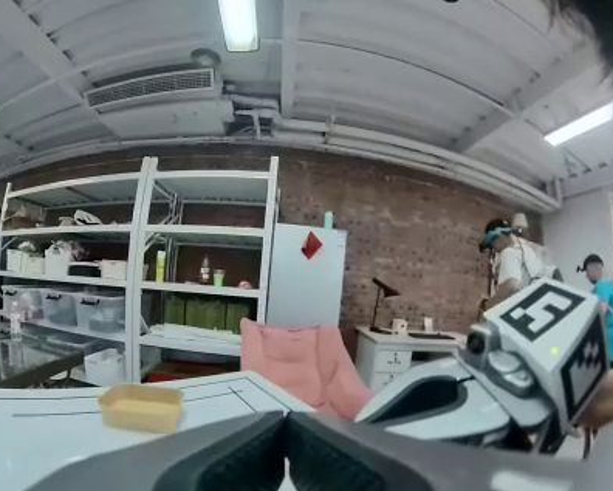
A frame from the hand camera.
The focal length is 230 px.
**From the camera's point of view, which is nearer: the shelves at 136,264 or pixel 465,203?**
shelves at 136,264

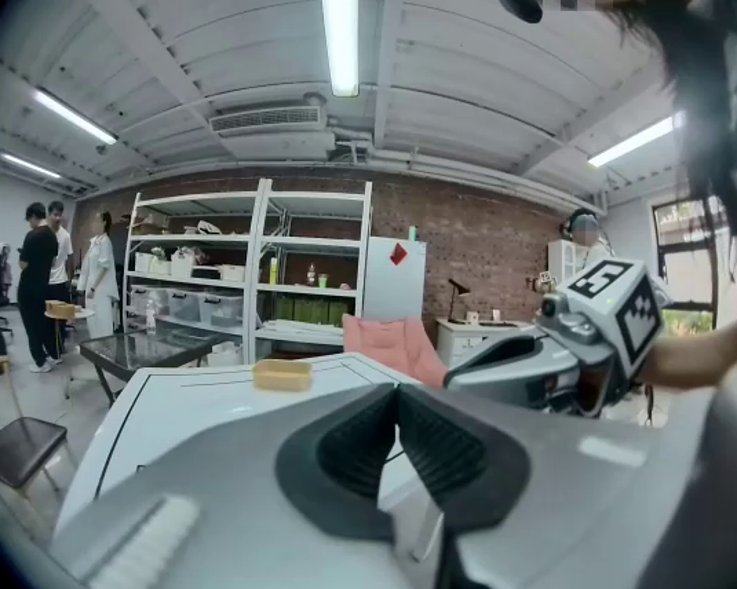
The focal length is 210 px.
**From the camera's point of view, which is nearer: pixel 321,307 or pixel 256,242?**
pixel 256,242

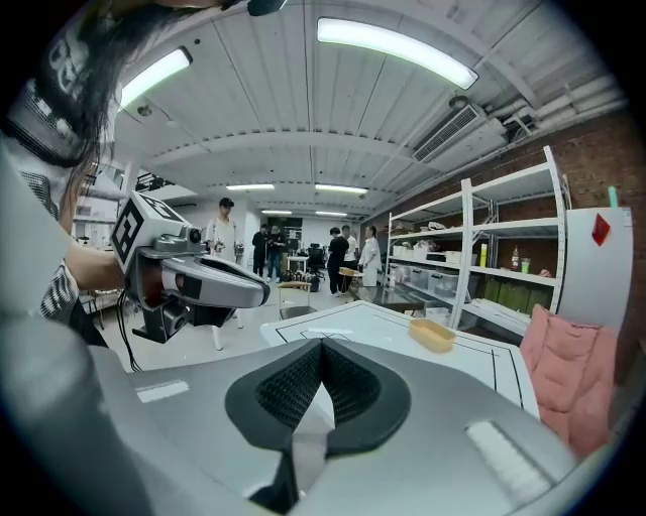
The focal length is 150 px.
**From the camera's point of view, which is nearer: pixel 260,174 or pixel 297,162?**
pixel 297,162

